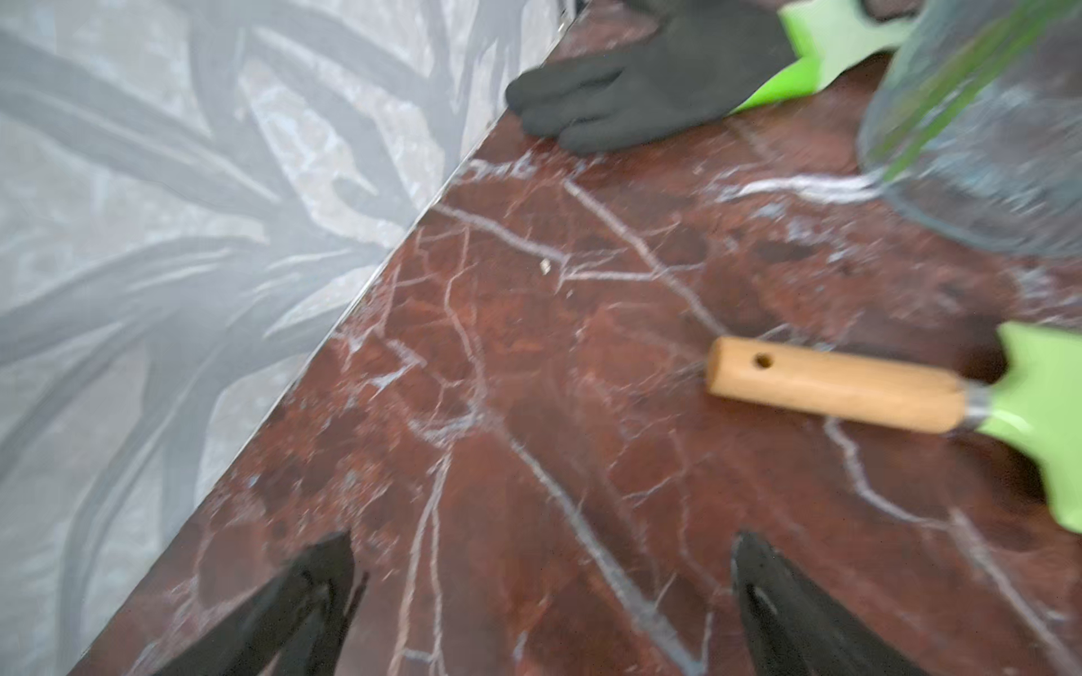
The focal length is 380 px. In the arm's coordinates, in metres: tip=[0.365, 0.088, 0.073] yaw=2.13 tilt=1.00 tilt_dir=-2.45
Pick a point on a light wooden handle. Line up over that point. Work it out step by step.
Light wooden handle: at (828, 383)
Spot straight below the gripper: (571, 555)
Error right in the image ≈ 0.100 m
Error up in the image ≈ 0.051 m
Image right, in the arm's axes = (cos(yaw), sin(yaw)) = (cos(2.13), sin(2.13)) = (-0.531, 0.848)
Image up, in the arm's axes = (-sin(yaw), cos(yaw)) = (-0.848, -0.531)
Move = error right × image right + error up × image up = 0.100 × (-0.531, 0.848) + 0.051 × (-0.848, -0.531) = (-0.096, 0.058) m
Goal = tip + move = (0.365, 0.088) + (-0.096, 0.058) = (0.269, 0.146) m
Length of the move = √((-0.096)² + 0.058²) = 0.112 m
Already lined up (within 0.02 m)? 0.112 ≥ 0.02, so no
